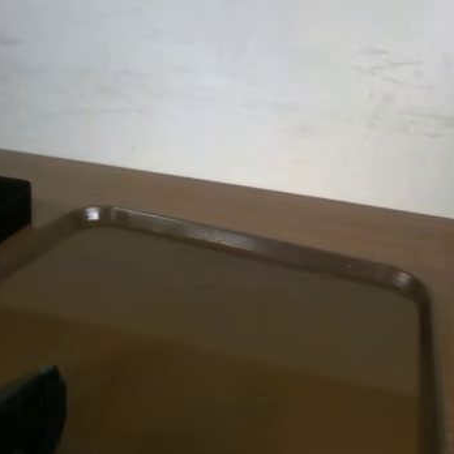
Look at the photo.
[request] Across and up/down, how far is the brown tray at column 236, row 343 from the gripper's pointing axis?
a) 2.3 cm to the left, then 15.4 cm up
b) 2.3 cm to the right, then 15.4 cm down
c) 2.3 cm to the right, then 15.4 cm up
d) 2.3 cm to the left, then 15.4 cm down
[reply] d
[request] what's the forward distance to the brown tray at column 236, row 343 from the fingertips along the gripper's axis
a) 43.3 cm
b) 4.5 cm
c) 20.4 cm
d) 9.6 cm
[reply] c
